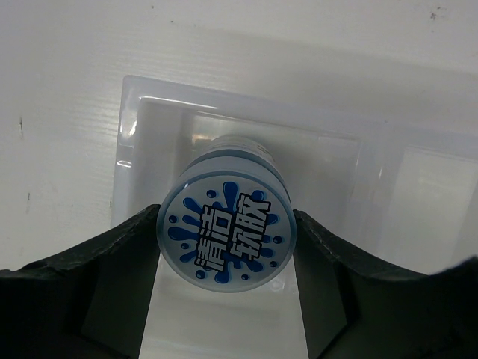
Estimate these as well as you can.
- the white three-compartment tray near (x=389, y=186) approach depth from the jaw tips: 52 mm.
- lateral correction for the white three-compartment tray near (x=389, y=186): 115 mm right.
